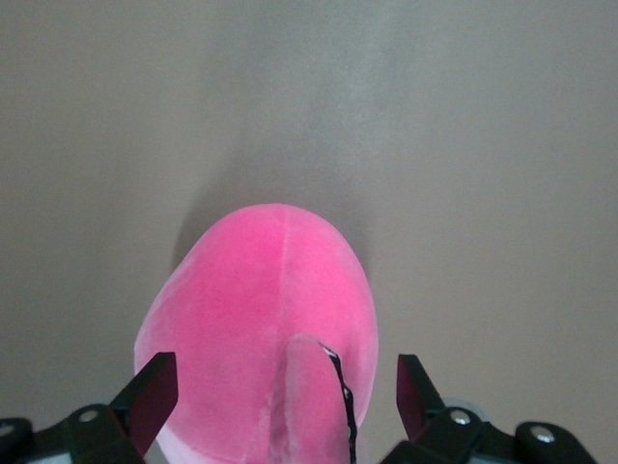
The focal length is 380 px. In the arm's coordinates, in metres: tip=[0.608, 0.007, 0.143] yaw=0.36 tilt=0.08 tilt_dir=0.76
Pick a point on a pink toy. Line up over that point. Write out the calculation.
Pink toy: at (261, 329)
Where the gripper would land: (288, 377)
Error right in the image ~ -0.012 m
Error up in the image ~ 0.017 m
Image right, in the arm's axes = (cos(yaw), sin(yaw)) = (cos(0.36), sin(0.36)) = (0.936, 0.352)
Image up, in the arm's axes = (-sin(yaw), cos(yaw)) = (-0.352, 0.936)
Move = error right * image right + error up * image up = -0.012 * (0.936, 0.352) + 0.017 * (-0.352, 0.936) = (-0.017, 0.012) m
Goal = tip + move = (0.608, 0.007) + (-0.017, 0.012) = (0.591, 0.019) m
Distance to move = sqrt((-0.017)**2 + 0.012**2) = 0.021 m
Lined up already (within 0.02 m)? 0.021 >= 0.02, so no
